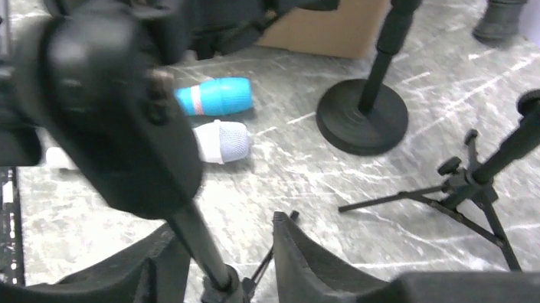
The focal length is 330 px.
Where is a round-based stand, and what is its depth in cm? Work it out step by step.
Position in the image: (363, 135)
Opposite edges: (318, 105), (406, 130)
Span in pixels = √((406 − 318)² + (130 − 105)²) = 91 px
True span ≈ 10.8 cm
Depth = focal length × true span / span in pixels = 330 × 10.8 / 91 = 39.2 cm
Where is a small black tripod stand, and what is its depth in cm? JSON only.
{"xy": [466, 184], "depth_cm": 28.8}
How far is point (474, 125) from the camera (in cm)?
40.2
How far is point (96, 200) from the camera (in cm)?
38.1
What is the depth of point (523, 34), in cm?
46.8
